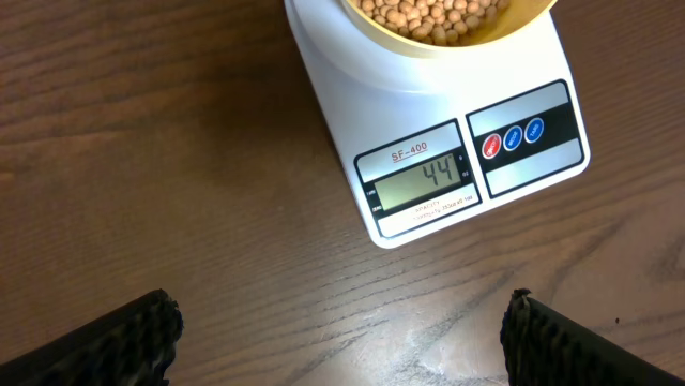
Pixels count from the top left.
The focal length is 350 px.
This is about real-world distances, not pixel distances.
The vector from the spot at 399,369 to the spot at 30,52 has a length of 31.4 cm.
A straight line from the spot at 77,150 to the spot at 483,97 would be 25.6 cm long.
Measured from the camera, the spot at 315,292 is 23.0 cm away.
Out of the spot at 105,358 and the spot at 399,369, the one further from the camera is the spot at 399,369.
